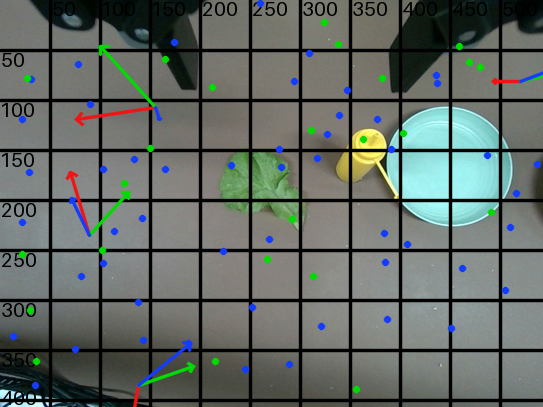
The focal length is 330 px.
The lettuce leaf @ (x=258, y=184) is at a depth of 0.56 m.
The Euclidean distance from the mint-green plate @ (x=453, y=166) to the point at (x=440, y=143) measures 0.04 m.
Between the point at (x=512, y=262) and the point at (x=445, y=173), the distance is 0.18 m.
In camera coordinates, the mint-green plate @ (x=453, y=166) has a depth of 0.55 m.
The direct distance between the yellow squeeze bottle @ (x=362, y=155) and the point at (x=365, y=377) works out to 0.36 m.
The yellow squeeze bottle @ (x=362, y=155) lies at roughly 0.41 m from the camera.
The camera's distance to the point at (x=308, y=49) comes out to 0.59 m.
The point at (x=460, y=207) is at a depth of 0.54 m.
